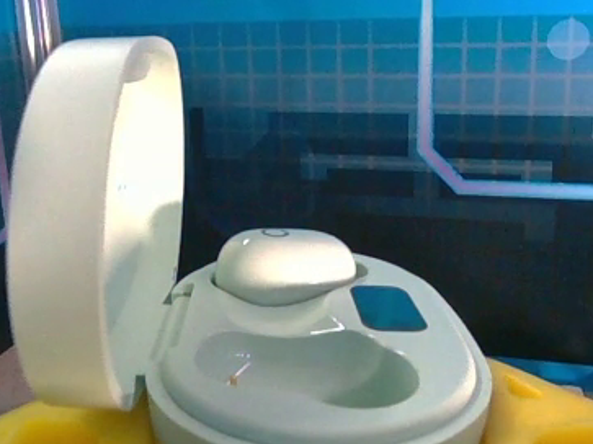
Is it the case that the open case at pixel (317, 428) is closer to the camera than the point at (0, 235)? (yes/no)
yes
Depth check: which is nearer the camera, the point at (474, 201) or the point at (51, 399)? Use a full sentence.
In the depth comparison of the point at (474, 201) and the point at (51, 399), the closer one is the point at (51, 399).
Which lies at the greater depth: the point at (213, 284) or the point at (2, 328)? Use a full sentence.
Out of the point at (213, 284) and the point at (2, 328), the one further from the camera is the point at (2, 328).
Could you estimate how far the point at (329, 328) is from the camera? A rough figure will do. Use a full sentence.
From the lens, the point at (329, 328) is about 8 cm away.
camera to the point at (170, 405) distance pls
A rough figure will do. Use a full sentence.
The camera is separated from the point at (170, 405) by 7 cm.
